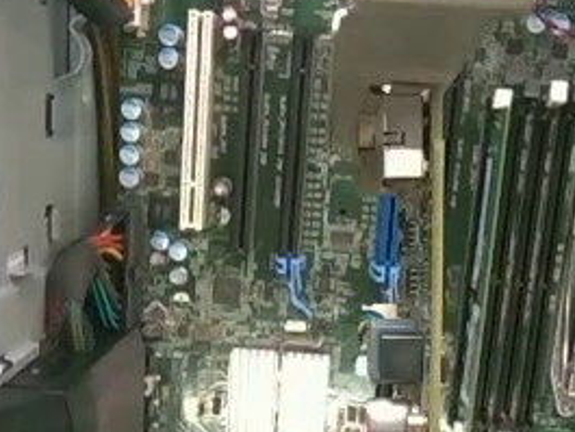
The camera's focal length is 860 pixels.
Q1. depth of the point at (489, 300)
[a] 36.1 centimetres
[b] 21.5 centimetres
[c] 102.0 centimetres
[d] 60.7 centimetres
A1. [a]

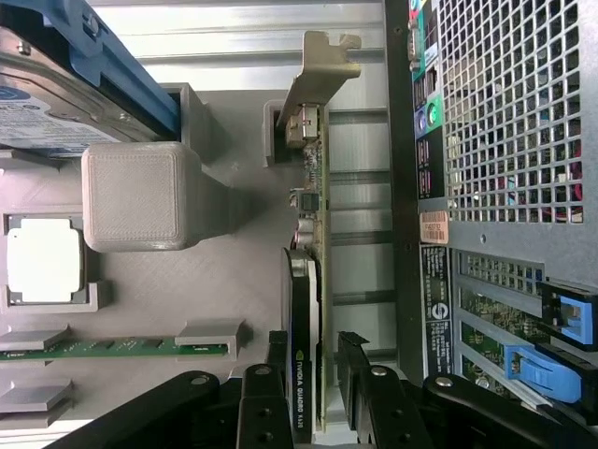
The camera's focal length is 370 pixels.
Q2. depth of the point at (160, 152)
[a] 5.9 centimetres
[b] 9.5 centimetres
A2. [b]

